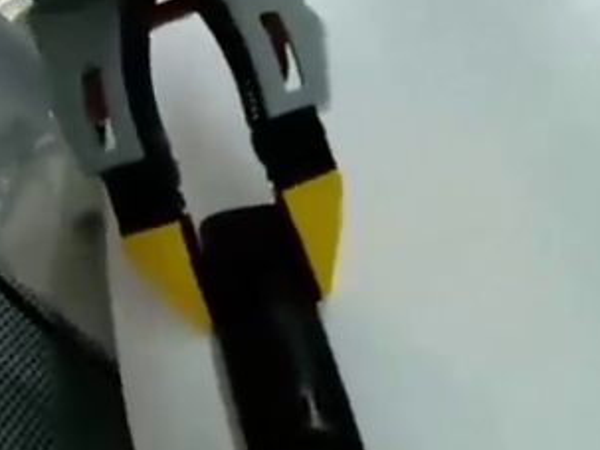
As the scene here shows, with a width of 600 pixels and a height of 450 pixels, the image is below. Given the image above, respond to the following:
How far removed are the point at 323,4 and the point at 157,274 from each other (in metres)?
0.23

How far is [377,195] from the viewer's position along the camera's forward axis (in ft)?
0.60

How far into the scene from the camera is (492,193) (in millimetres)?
180

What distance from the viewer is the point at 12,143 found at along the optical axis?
0.642 ft

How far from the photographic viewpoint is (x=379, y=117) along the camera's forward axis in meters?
0.21

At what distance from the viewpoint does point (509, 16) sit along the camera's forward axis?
10.44 inches

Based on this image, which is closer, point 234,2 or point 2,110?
point 234,2

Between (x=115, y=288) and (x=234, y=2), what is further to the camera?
(x=115, y=288)

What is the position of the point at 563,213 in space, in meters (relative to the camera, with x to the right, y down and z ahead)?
(0.125, -0.008, 0.172)

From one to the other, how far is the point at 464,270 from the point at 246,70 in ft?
0.37

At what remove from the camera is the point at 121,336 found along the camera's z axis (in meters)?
0.16

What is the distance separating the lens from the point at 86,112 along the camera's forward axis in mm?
114

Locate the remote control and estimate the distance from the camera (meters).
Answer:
(270,357), 0.129 meters

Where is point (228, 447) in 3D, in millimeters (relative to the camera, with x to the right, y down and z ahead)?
(-26, 78, 131)

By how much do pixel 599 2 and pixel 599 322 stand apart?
353mm

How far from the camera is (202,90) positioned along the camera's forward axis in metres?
0.23

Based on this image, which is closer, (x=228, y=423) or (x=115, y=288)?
(x=228, y=423)

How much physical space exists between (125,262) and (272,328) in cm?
8.1
